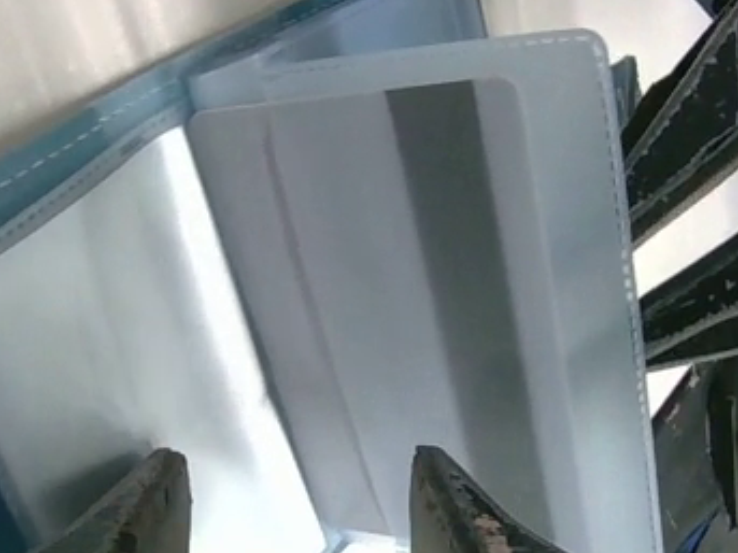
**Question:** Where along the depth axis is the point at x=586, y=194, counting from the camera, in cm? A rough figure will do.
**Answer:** Roughly 12 centimetres.

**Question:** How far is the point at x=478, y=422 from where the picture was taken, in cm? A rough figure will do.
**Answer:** 15 centimetres or so.

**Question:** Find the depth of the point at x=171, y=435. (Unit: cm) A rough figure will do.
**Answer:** Depth: 15 centimetres.

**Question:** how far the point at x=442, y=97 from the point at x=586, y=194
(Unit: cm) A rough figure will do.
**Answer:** About 2 centimetres.

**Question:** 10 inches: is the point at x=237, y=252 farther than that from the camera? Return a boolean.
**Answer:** False

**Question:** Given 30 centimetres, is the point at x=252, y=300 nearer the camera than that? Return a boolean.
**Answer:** True

